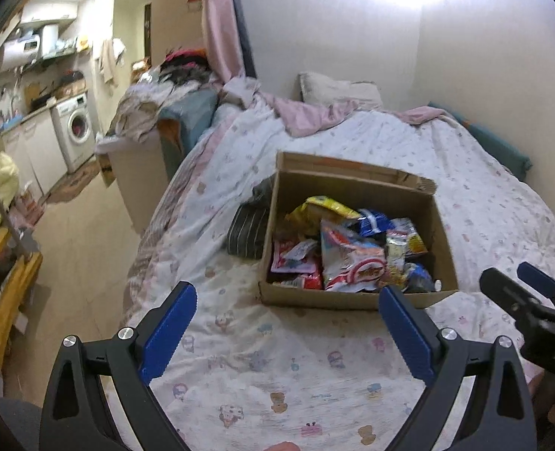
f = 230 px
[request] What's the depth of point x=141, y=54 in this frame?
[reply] It's roughly 233.2 centimetres from the lens.
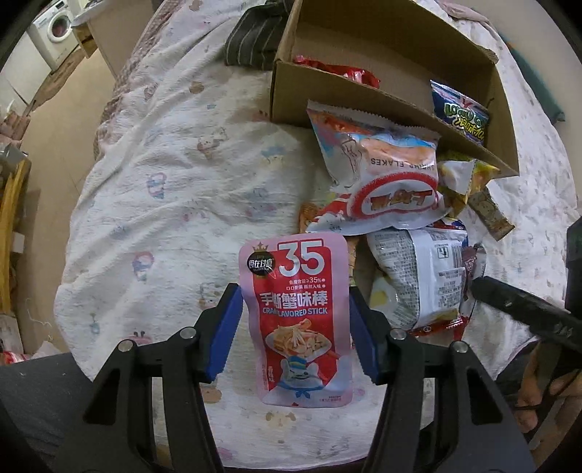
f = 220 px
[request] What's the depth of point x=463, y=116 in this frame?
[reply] It's roughly 18.3 centimetres from the lens.
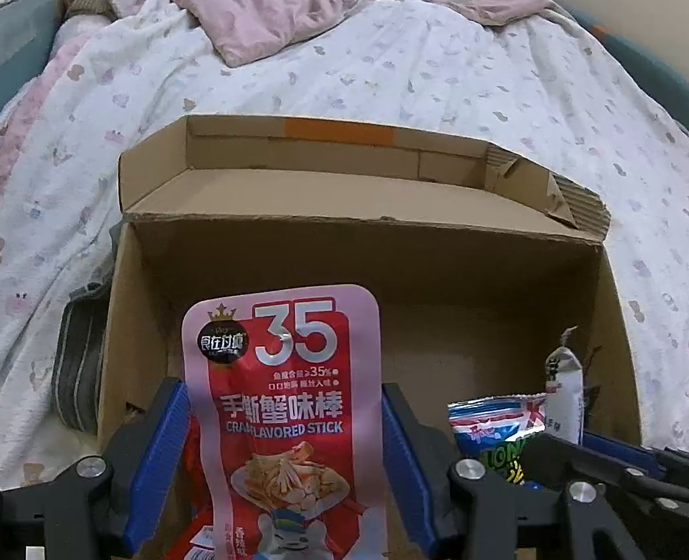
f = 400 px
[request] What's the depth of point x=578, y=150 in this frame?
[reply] It's roughly 55.9 centimetres from the lens.
